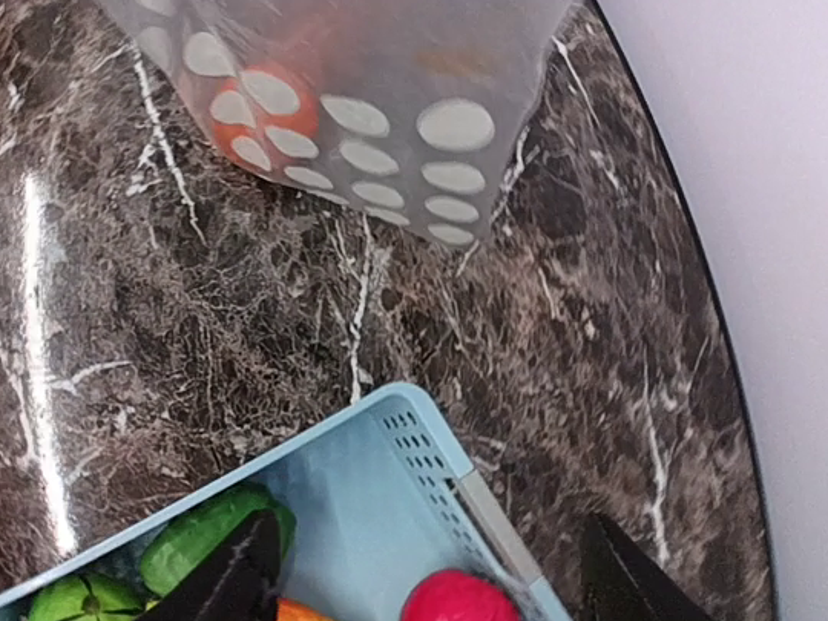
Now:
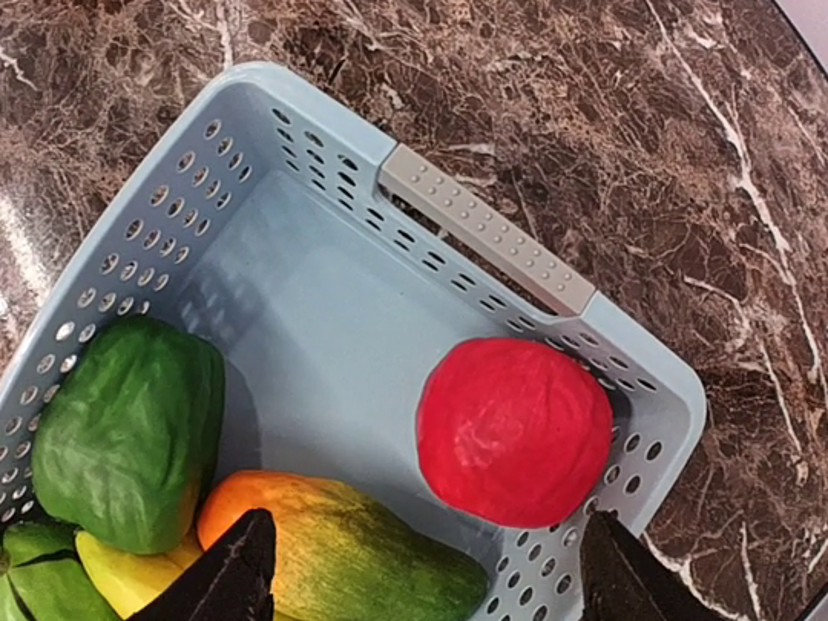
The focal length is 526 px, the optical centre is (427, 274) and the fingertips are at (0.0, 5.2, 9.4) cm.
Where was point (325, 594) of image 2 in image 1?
out of view
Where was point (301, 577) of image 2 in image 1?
out of view
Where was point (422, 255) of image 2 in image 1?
[444, 510]
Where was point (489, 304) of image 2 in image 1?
[470, 550]
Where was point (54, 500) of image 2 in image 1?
[161, 582]
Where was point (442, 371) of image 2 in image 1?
[438, 587]
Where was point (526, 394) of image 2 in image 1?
[483, 616]
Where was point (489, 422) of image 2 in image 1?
out of view
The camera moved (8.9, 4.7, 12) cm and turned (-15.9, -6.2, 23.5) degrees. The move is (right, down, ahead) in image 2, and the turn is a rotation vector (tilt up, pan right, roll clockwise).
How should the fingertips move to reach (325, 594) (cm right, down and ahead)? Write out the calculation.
Match in image 1: out of view, so can't triangulate
Estimated depth ≈ 16.9 cm
Right of the camera ≈ -3.8 cm
Down from the camera ≈ 11.9 cm
Offset = (right, down, depth) - fingertips = (-3.8, 11.9, 16.9) - (0.0, 5.2, 9.4) = (-3.8, 6.7, 7.5) cm
Would the fingertips close on that exact spot? no
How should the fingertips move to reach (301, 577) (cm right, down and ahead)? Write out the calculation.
Match in image 1: out of view, so can't triangulate
Estimated depth ≈ 16.9 cm
Right of the camera ≈ -4.7 cm
Down from the camera ≈ 11.2 cm
Offset = (right, down, depth) - fingertips = (-4.7, 11.2, 16.9) - (0.0, 5.2, 9.4) = (-4.7, 6.0, 7.5) cm
Would the fingertips close on that exact spot? no
